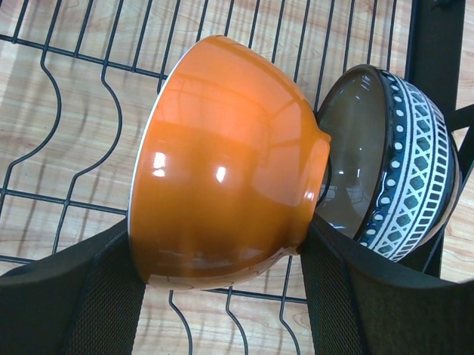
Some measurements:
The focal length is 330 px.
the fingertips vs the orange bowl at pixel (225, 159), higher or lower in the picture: Lower.
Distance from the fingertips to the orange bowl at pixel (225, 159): 0.062 metres.
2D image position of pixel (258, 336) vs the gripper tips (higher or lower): Lower.
